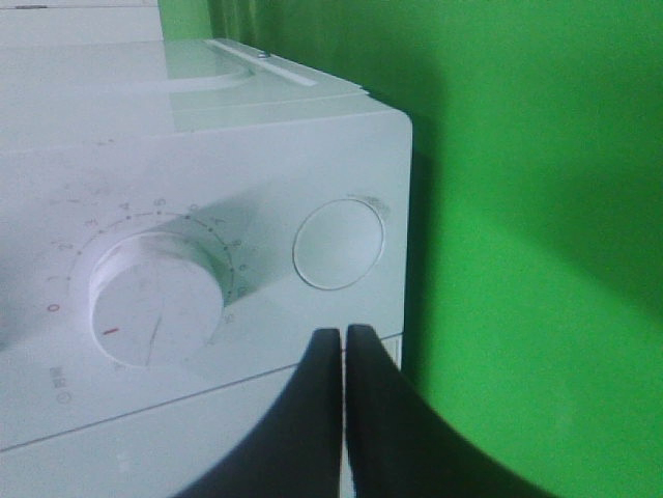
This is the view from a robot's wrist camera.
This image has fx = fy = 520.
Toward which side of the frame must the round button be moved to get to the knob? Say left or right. Left
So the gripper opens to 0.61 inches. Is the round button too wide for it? Yep
